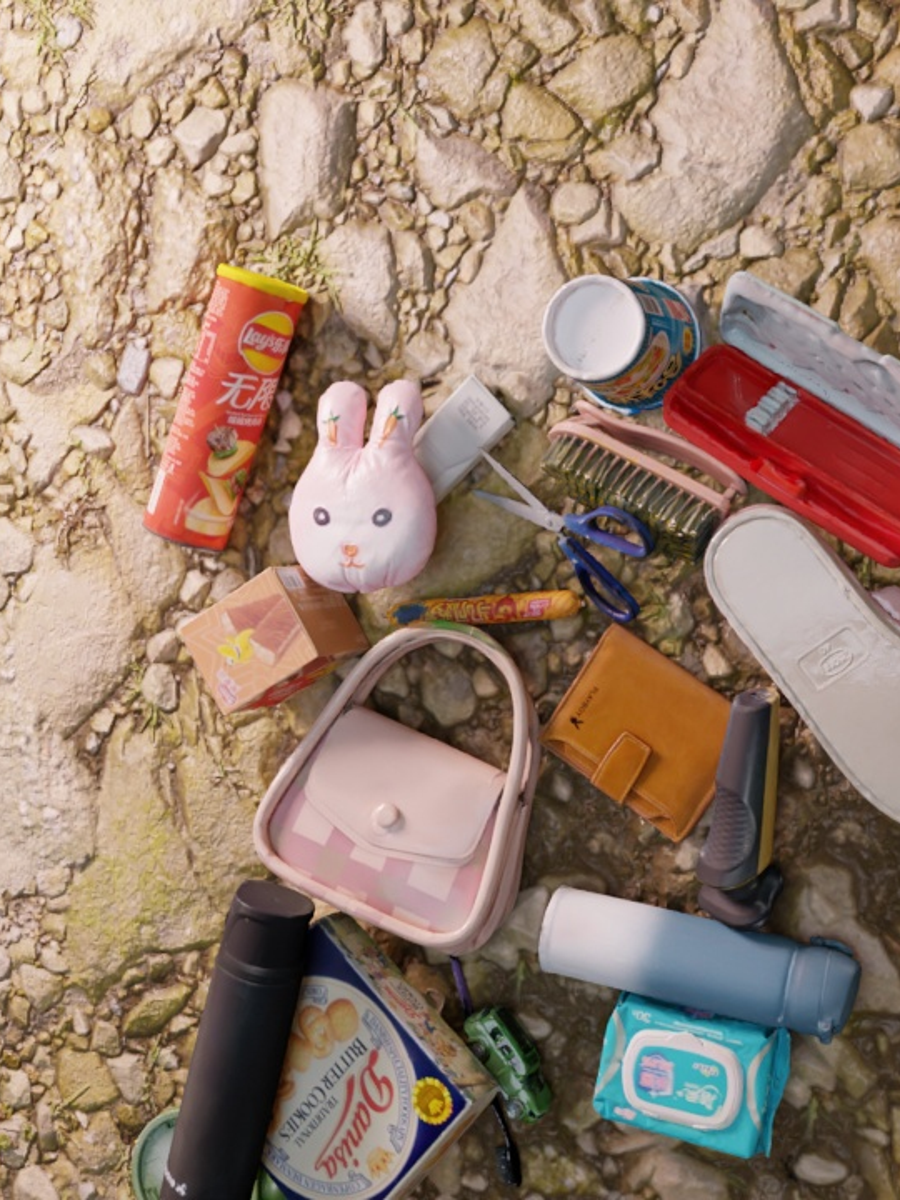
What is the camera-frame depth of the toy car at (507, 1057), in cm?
114.1
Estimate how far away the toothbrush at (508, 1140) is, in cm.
116.7
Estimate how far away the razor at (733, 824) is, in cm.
105.3
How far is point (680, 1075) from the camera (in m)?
1.06
